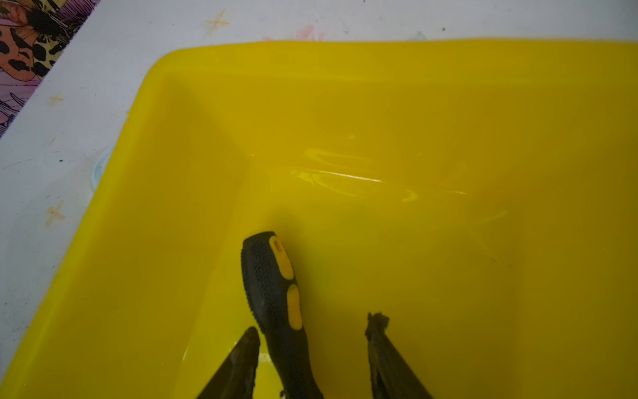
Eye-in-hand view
* **nearest to tool tip (the screwdriver @ (273, 293) vs the bin @ (449, 68)):** the screwdriver
